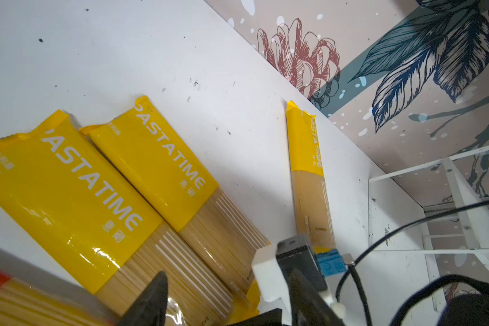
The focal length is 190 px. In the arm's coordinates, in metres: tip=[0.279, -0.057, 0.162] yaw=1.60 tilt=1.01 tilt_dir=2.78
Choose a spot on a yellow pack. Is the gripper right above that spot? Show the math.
Yellow pack: pixel (43, 173)
Going straight down, the gripper lands at: (153, 271)
Error right in the image ≈ -0.111 m
Error up in the image ≈ 0.076 m
Image right, in the arm's axes = (cos(yaw), sin(yaw)) = (cos(1.60), sin(1.60)) = (-0.029, 1.000)
Image up, in the arm's axes = (-sin(yaw), cos(yaw)) = (-1.000, -0.029)
Move = error right × image right + error up × image up = -0.111 × (-0.029, 1.000) + 0.076 × (-1.000, -0.029) = (-0.073, -0.113) m
New position = tip + move = (0.279, -0.057) + (-0.073, -0.113) = (0.206, -0.170) m
Distance to move = √((-0.073)² + (-0.113)²) = 0.135 m
Lined up (within 0.02 m)? 0.135 ≥ 0.02, so no
